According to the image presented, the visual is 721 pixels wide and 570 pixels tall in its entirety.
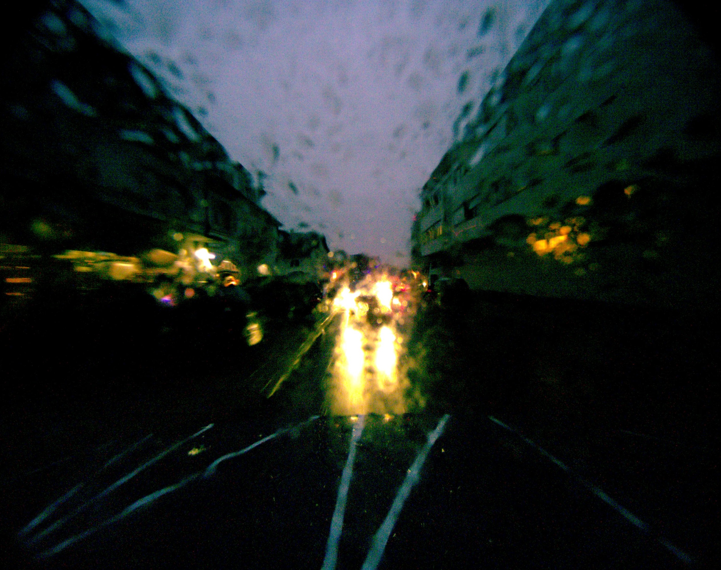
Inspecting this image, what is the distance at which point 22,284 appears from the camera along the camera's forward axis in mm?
6573

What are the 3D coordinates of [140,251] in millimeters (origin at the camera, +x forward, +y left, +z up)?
(9229, 8063, 1322)

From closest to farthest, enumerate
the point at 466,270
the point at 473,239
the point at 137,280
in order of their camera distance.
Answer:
the point at 137,280, the point at 473,239, the point at 466,270

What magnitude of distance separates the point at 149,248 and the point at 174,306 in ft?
24.8

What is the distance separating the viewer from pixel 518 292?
12.4 meters

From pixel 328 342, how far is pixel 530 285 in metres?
9.70

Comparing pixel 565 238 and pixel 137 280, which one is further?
pixel 137 280

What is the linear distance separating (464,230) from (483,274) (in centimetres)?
311

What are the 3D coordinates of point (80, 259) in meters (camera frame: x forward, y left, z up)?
(8.71, 9.68, 0.98)

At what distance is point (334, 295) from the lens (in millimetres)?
19515

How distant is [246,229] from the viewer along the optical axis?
17868 mm

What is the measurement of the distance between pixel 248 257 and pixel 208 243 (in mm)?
5506

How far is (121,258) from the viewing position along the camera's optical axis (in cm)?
844

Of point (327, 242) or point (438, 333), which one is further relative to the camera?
point (327, 242)

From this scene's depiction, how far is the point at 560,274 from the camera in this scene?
9.76m

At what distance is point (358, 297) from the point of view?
1145 cm

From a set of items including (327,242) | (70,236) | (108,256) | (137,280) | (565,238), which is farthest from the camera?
(327,242)

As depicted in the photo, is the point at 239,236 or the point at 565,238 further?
the point at 239,236

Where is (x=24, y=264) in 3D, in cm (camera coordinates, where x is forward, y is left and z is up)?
(696, 929, 63)

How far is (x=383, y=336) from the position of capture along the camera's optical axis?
7622 mm

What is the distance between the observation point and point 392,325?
952 cm

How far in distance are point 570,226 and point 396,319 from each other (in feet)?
23.9

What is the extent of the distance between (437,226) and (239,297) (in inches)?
818
